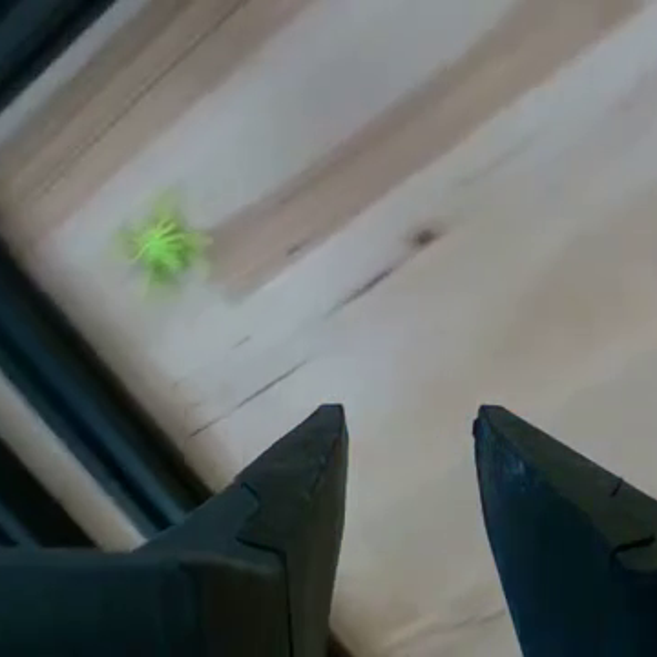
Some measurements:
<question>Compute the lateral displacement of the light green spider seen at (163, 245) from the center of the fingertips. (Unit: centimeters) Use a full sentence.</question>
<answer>To be in line with the light green spider seen at (163, 245), the fingertips should slide 7.6 centimeters left.</answer>
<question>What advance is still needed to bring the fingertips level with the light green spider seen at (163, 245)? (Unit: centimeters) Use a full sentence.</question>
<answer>The remaining forward travel before the fingers are even with the light green spider seen at (163, 245) is 9.4 centimeters.</answer>
